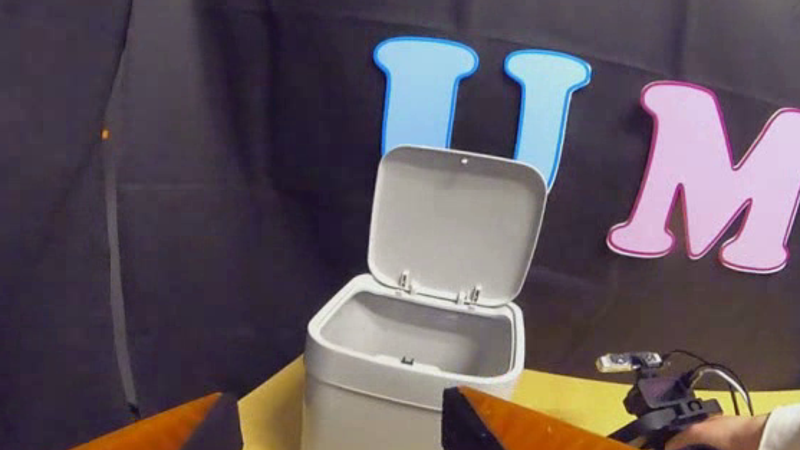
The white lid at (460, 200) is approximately 8 in in width.
